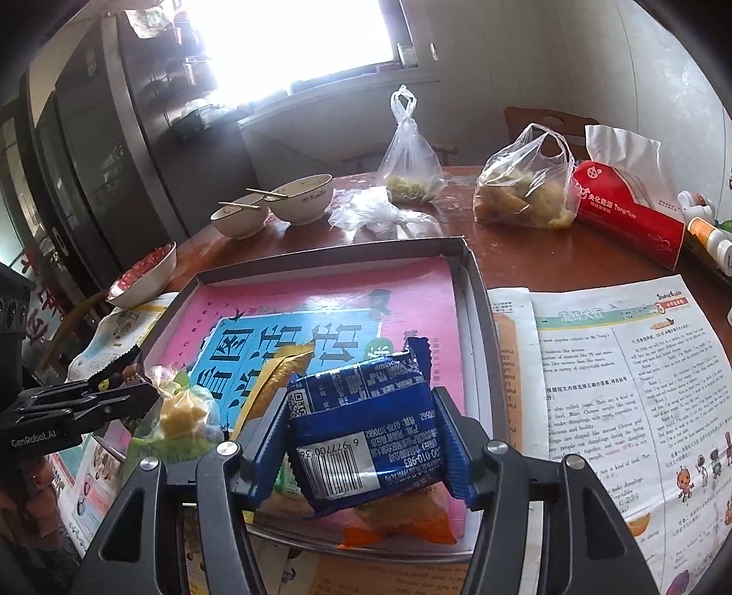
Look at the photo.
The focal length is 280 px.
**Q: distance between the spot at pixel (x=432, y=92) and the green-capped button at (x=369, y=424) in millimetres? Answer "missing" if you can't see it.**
missing

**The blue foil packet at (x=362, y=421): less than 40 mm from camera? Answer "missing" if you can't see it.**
Nope

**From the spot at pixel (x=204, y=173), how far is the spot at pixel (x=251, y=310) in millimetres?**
939 mm

